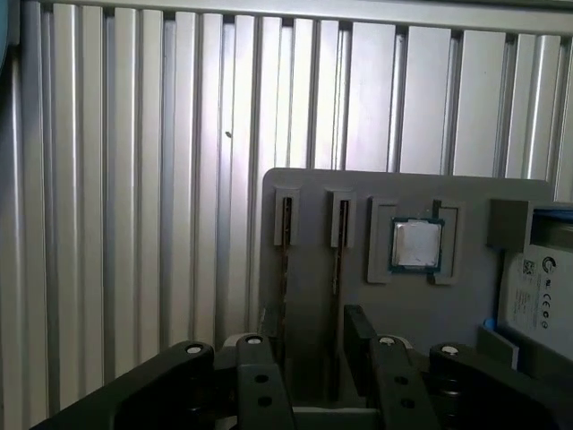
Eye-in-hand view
Operator: Any idea how wide the square silver processor at (x=416, y=236) is? Reply in plain English.
Robot: The span of the square silver processor at (x=416, y=236) from edge to edge is 31 mm.
Operator: Say how far the square silver processor at (x=416, y=236) is from the grey parts tray at (x=423, y=306). Reply in plain English.
Robot: distance from the square silver processor at (x=416, y=236) to the grey parts tray at (x=423, y=306) is roughly 54 mm
Operator: Please report the distance between the lens and the grey parts tray at (x=423, y=306). Reply in plain English.
Robot: From where the picture was taken, the grey parts tray at (x=423, y=306) is about 251 mm away.
Operator: What distance is the square silver processor at (x=416, y=236) from the camera at? Reply in plain English.
Robot: In camera coordinates, the square silver processor at (x=416, y=236) has a depth of 235 mm.
